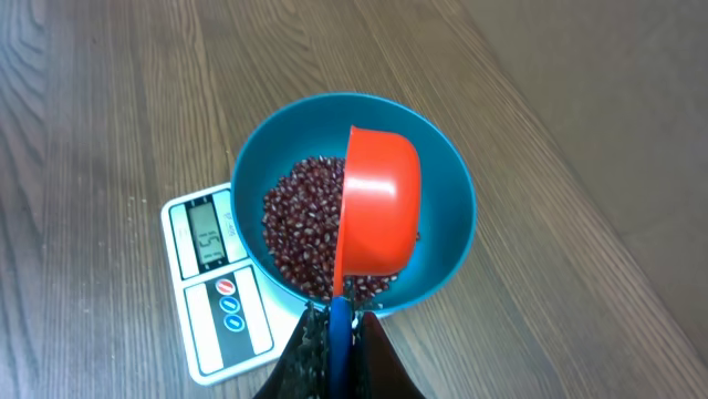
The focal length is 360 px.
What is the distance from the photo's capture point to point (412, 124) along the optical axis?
285mm

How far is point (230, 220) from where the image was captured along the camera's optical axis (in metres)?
0.30

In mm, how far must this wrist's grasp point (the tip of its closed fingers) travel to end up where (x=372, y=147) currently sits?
68

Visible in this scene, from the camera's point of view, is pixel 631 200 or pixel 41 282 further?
pixel 631 200

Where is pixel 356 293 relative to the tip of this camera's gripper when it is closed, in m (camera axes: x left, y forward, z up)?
(-0.004, 0.164, -0.034)

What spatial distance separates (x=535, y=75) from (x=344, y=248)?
425 millimetres

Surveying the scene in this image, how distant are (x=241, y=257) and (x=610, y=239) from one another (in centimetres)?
37.8

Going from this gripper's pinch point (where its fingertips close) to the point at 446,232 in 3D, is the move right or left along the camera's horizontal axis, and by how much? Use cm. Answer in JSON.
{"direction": "right", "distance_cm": 7.2}

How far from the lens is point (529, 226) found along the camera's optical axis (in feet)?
1.23

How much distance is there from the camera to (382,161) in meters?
0.13

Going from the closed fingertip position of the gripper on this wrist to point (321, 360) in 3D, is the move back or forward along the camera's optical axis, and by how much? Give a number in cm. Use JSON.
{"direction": "back", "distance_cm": 2.7}

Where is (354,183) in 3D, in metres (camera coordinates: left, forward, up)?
(-0.001, 0.129, 0.005)

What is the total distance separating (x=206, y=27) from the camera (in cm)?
43.3

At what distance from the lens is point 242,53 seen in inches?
16.63

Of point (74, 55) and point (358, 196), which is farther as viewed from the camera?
point (74, 55)

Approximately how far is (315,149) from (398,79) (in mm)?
192

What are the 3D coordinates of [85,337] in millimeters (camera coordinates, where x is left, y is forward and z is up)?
(199, 266, -105)

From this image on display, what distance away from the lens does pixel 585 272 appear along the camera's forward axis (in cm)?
36.0

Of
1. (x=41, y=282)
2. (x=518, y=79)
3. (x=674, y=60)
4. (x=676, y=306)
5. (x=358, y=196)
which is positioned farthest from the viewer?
(x=518, y=79)

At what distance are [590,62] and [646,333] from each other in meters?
0.28

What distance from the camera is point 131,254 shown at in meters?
0.30

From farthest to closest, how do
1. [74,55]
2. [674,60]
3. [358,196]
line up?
[74,55]
[674,60]
[358,196]

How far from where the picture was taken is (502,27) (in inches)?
18.72

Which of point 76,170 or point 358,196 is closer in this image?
point 358,196

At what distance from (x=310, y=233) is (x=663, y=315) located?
1.178ft

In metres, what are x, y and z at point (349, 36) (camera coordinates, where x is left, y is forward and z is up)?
(0.003, 0.467, 0.211)

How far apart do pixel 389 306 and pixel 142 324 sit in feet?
0.65
